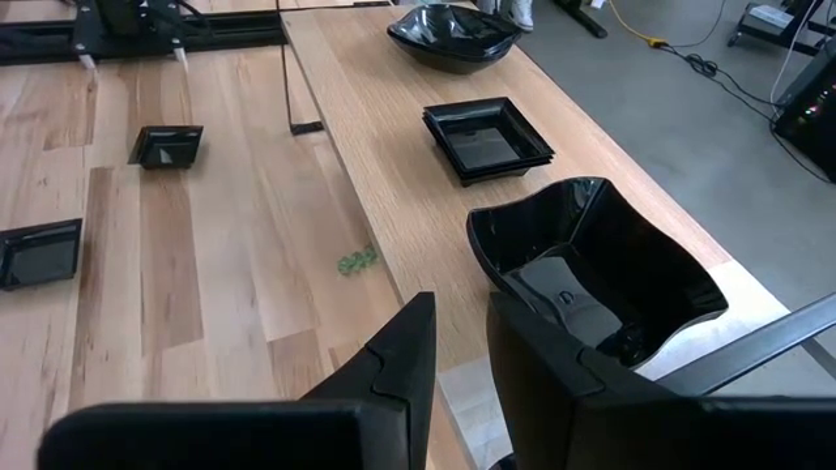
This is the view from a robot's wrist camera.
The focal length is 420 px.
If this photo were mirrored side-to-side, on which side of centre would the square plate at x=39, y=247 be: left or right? right
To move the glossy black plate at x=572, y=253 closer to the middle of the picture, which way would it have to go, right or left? left
